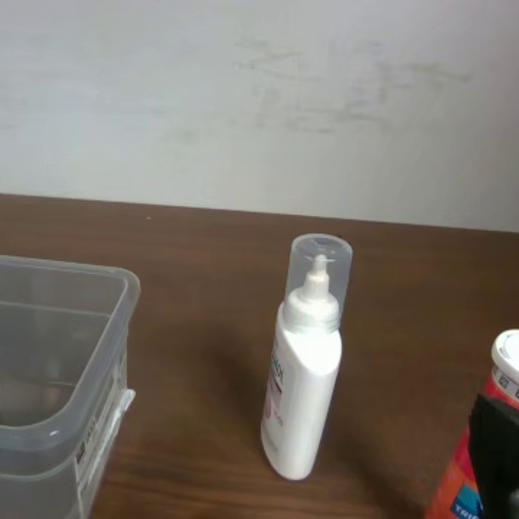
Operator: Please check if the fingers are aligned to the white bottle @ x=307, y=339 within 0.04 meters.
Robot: no
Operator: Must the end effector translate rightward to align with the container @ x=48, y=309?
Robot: no
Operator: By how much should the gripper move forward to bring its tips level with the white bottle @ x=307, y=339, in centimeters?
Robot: ~12.8 centimeters
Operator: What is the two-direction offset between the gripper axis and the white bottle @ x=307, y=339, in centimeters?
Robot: right: 5.1 centimeters / down: 6.5 centimeters
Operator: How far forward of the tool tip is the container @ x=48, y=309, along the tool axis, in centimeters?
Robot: ~18.9 centimeters
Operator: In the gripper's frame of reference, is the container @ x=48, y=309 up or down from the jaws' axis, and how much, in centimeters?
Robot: down: 8.5 centimeters
